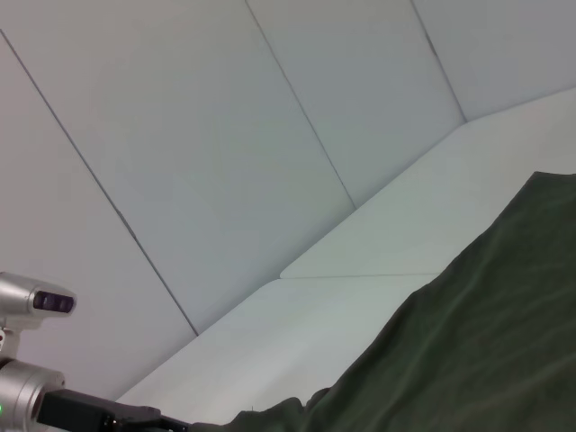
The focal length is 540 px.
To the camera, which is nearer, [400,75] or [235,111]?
[235,111]

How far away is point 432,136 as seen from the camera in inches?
47.60

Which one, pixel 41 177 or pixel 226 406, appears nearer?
pixel 226 406

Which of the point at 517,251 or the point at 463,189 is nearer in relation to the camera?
the point at 517,251

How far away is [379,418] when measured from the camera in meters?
0.416

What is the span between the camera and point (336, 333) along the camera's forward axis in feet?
1.994

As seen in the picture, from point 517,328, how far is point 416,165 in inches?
28.95

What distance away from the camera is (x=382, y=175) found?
1.133 m

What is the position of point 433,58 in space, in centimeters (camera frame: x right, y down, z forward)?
(30.9, -35.5, 120.9)

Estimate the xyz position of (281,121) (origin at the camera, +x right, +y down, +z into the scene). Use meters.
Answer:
(-0.022, -0.182, 1.011)

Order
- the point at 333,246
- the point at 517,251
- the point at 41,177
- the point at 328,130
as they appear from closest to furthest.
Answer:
the point at 517,251
the point at 41,177
the point at 333,246
the point at 328,130

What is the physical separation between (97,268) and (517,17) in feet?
2.851

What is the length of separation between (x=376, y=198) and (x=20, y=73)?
0.636 meters

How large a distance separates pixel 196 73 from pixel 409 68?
49.0cm

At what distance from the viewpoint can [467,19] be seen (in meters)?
1.105

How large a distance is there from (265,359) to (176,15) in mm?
587

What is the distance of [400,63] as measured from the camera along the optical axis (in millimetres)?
1167

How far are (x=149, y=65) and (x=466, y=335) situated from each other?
0.661 m

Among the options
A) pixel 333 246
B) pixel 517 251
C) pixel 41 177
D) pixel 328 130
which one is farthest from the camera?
pixel 328 130

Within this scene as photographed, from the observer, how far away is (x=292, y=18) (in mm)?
1027

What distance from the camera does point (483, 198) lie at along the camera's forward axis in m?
0.746

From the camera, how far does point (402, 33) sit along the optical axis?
117.0 centimetres

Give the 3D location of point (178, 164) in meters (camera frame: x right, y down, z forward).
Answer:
(-0.189, -0.091, 0.901)
